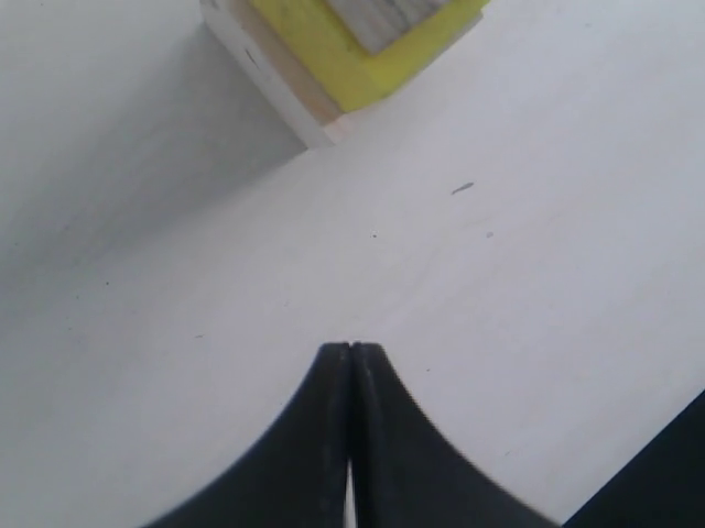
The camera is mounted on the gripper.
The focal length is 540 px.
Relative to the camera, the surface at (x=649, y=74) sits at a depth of 323 mm.
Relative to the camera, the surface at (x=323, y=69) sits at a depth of 181 mm.
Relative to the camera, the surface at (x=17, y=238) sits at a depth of 263 mm.
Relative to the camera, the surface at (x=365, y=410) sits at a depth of 89 mm.
